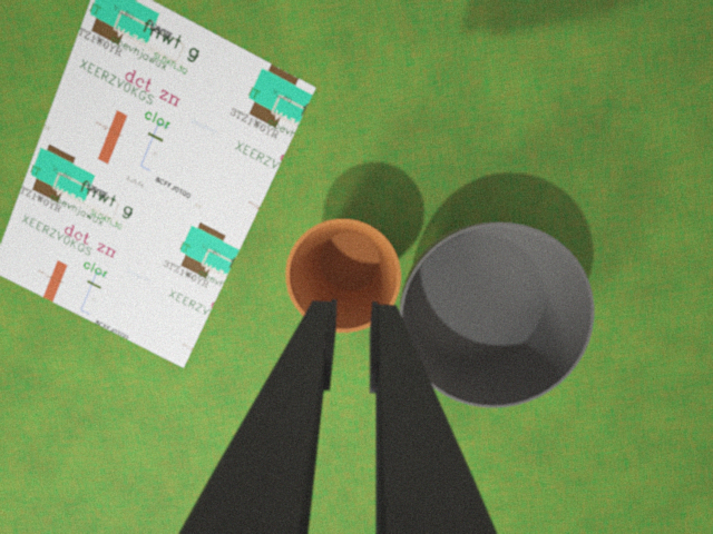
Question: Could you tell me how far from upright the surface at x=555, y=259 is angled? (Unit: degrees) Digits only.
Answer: 10

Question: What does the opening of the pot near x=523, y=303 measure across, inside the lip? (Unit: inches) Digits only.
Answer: 5.7

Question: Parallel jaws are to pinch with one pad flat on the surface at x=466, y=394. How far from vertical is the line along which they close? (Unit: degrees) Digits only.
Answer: 87

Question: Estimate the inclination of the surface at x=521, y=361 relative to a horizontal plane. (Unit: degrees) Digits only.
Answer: 71

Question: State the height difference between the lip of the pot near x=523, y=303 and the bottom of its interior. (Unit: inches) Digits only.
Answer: 2.5

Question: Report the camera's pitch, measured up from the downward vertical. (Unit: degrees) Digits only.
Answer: 10

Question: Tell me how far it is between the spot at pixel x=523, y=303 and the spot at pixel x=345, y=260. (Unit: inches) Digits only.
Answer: 6.6

